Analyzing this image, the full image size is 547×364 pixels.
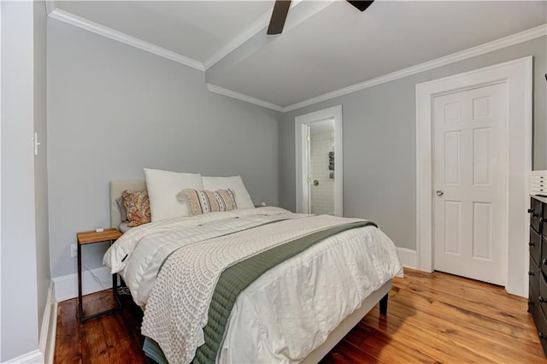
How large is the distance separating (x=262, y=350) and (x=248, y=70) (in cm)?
272

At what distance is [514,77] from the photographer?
84.0 inches

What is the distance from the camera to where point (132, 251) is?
60.9 inches

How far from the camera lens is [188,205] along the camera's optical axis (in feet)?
7.43

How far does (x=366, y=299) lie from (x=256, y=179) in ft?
8.47

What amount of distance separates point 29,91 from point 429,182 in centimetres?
332

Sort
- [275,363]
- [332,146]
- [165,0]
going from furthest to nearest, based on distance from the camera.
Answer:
[332,146] > [165,0] > [275,363]

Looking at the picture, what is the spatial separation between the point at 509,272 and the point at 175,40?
157 inches

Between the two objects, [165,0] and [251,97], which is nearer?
[165,0]

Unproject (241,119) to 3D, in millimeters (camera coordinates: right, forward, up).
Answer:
(-491, 3604, 963)

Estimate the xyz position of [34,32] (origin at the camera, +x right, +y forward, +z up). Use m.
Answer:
(-1.25, 1.23, 0.78)

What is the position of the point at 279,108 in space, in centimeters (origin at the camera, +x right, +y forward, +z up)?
(10, 412, 130)

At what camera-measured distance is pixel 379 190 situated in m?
3.05

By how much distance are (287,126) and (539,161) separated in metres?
3.05

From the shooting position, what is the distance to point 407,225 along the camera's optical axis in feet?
9.27

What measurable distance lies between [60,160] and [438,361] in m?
3.19

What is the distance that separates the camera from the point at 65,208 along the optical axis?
6.94 ft

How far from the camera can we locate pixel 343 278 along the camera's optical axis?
1281mm

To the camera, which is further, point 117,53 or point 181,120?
point 181,120

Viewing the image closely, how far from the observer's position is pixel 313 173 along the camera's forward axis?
202 inches

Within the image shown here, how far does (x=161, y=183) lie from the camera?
225 cm

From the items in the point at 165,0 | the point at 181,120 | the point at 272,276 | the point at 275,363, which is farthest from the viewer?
the point at 181,120
